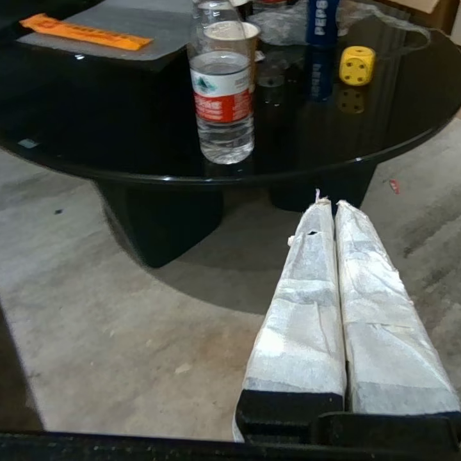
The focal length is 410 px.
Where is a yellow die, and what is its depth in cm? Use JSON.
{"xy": [359, 55], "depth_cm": 67.4}
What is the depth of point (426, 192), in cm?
118.7
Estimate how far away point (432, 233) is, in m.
1.066
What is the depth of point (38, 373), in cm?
76.2
